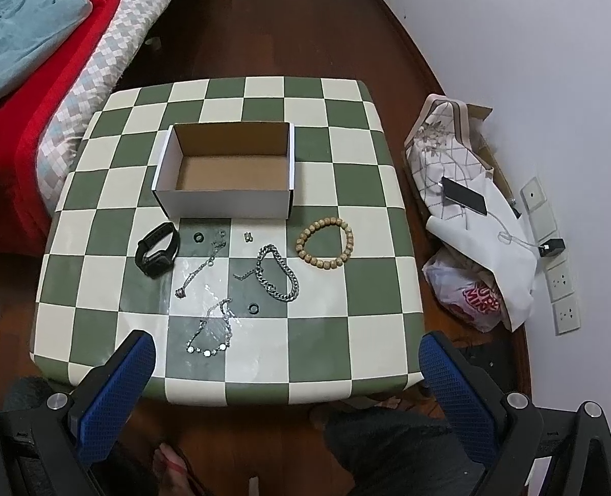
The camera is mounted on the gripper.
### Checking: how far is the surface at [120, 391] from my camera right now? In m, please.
0.076 meters

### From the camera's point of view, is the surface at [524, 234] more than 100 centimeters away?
no

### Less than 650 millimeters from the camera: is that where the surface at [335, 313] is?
yes

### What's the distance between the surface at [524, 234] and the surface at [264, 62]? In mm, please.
1241 millimeters

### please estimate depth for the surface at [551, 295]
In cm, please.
65.7 centimeters

